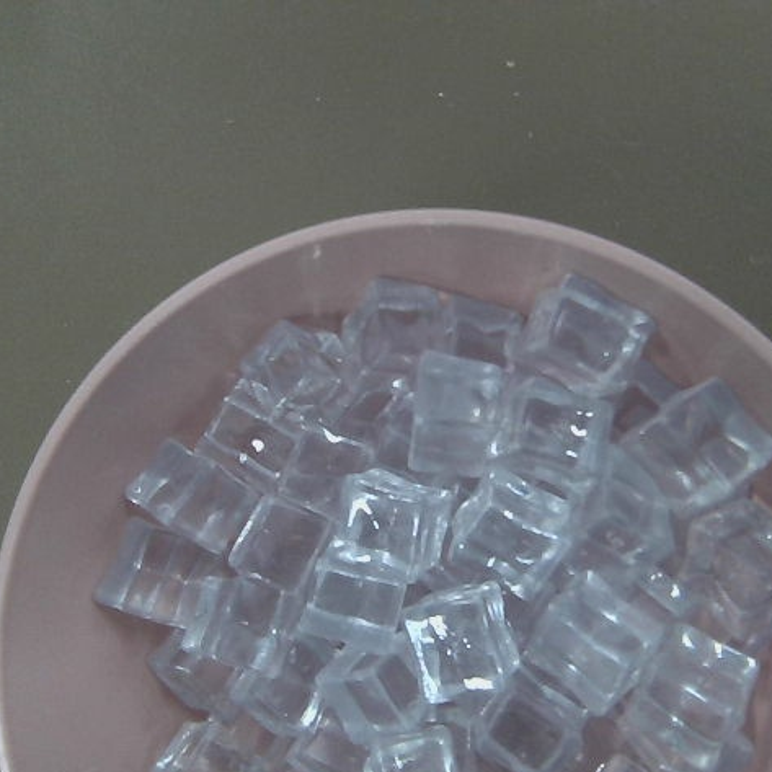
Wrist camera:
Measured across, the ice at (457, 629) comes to 2.6 cm.
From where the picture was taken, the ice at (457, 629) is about 19.4 cm away.
